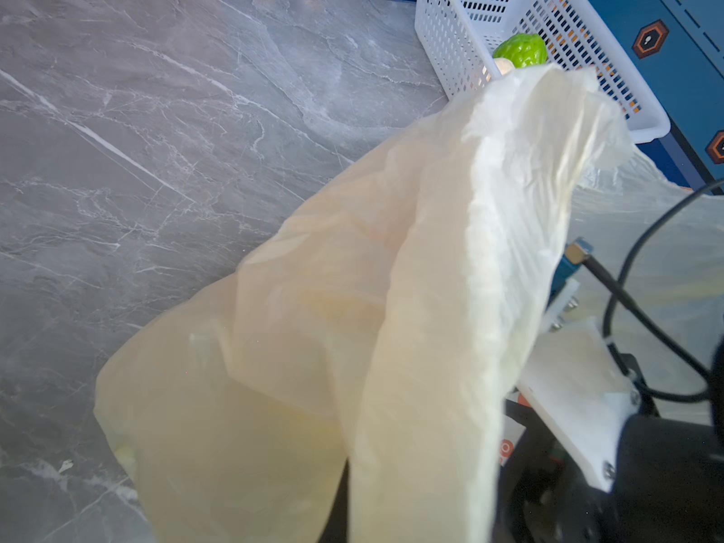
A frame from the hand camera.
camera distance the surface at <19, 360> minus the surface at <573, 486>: 11.5cm.
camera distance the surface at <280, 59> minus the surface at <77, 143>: 9.7cm.
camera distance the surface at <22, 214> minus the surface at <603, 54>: -16.4cm.
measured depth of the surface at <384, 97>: 41.2cm.
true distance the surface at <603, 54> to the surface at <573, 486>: 55.6cm.
